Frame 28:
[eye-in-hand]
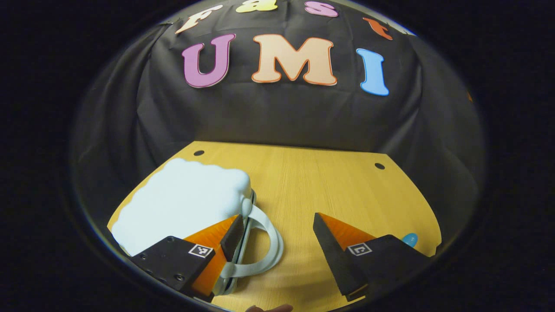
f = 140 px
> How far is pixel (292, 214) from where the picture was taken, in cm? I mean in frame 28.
30.8 centimetres
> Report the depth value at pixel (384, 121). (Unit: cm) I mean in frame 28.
50.2 centimetres
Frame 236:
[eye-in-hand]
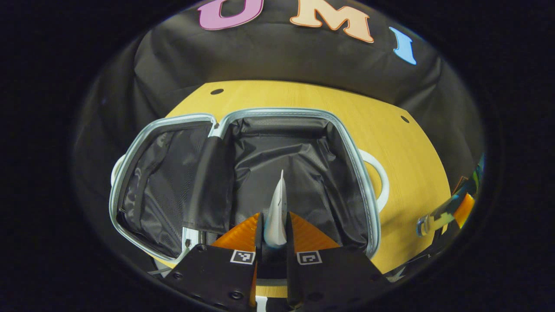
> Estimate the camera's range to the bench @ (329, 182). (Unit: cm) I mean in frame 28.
41.1 centimetres
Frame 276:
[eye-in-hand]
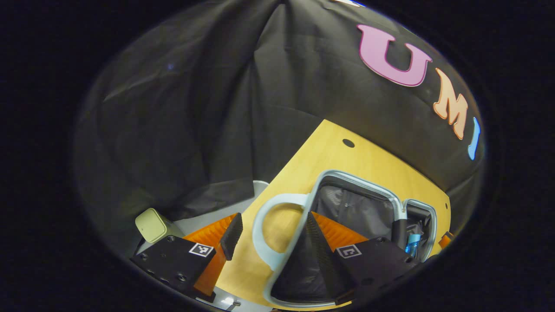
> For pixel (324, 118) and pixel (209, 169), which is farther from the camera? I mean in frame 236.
Pixel (324, 118)
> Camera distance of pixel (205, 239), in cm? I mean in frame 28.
8.2 centimetres
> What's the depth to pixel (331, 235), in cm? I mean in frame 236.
16.6 centimetres
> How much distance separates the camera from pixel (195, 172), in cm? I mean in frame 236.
16.5 centimetres
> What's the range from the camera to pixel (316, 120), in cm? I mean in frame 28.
55.3 centimetres
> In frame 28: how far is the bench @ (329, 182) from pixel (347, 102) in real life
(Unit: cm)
38.9 centimetres
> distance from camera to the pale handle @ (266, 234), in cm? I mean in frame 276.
18.7 centimetres
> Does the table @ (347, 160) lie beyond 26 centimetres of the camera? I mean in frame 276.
Yes
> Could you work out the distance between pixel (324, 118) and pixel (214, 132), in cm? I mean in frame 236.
20.5 centimetres
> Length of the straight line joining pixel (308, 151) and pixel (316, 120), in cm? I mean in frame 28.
15.7 centimetres
